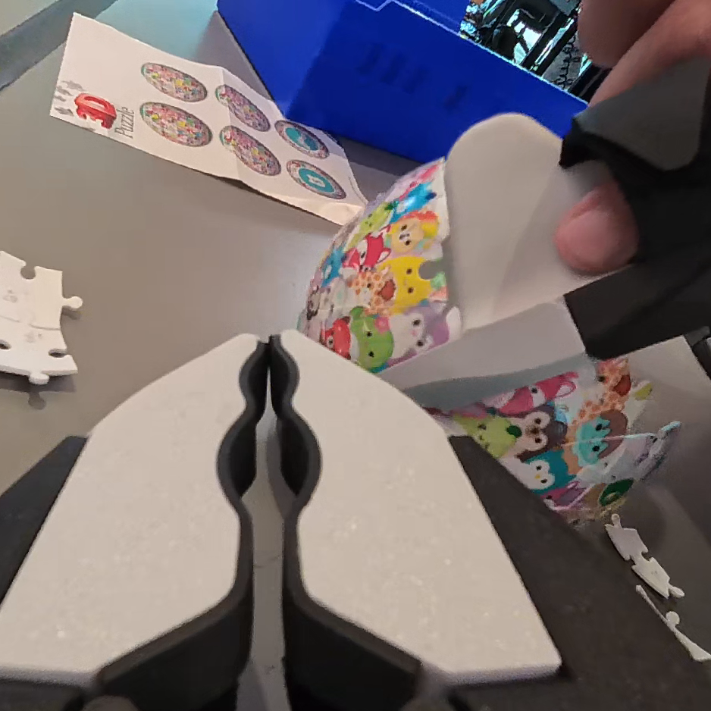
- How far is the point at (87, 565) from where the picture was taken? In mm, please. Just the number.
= 69
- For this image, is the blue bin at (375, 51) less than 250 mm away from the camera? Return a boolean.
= false
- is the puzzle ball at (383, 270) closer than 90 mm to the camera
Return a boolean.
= false
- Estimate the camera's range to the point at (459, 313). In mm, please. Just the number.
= 155
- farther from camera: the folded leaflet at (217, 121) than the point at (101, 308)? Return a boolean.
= true
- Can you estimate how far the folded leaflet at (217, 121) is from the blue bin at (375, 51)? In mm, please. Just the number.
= 132
